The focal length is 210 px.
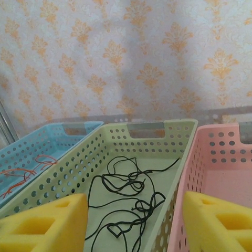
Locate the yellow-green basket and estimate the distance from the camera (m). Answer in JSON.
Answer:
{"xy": [162, 128], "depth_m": 0.386}

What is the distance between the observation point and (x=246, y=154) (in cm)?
31.2

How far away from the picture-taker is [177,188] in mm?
219

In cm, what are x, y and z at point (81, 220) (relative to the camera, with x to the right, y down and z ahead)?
(-1.8, 3.9, 8.5)

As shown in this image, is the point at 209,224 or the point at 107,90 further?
the point at 107,90

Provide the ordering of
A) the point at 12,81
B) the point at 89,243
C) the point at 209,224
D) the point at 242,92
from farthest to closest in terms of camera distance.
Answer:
the point at 12,81 > the point at 242,92 > the point at 89,243 > the point at 209,224

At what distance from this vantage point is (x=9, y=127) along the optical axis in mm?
748

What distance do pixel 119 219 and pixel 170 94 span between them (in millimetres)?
267

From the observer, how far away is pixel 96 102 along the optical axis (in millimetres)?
535

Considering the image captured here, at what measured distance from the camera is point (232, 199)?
0.280m

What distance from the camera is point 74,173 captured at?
1.219 feet

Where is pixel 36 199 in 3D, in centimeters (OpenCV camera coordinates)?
(-13.1, 10.8, 30.5)

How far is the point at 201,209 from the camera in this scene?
7.2cm

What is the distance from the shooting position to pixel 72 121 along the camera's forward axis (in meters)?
0.605

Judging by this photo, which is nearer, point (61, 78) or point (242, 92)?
point (242, 92)

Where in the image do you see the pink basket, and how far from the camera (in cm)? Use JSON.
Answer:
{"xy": [225, 152], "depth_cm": 32.5}

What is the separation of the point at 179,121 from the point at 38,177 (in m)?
0.251

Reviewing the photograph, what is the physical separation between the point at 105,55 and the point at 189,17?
0.193 meters

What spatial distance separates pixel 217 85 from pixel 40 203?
36.7 centimetres
